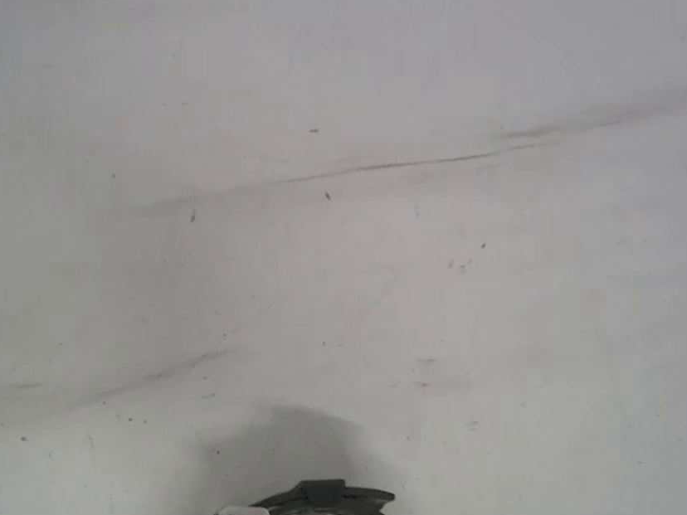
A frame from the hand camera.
Tell me how far into the scene the spot at pixel <553, 134> sits, measured from the camera.
a) 24.0 cm
b) 15.1 cm
c) 9.5 cm
d) 6.0 cm

a)

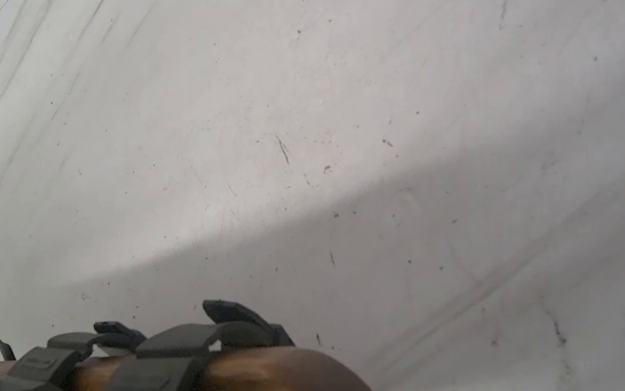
Tell me how far into the scene the spot at pixel <369, 12> sits, measured from the camera.
a) 30.6 cm
b) 65.6 cm

a)

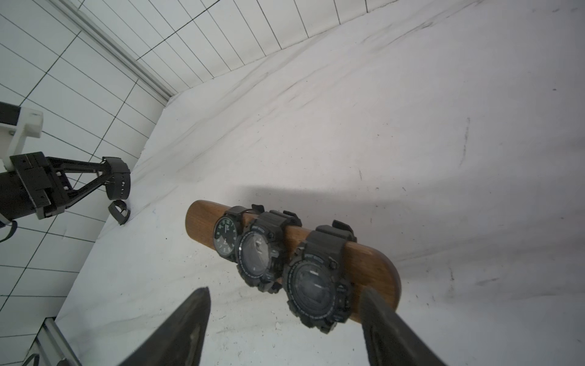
Tell me how far into the scene the spot at pixel <97, 98> sits, measured from the camera.
a) 594.3 cm
b) 287.0 cm
c) 66.9 cm
d) 138.6 cm

c)

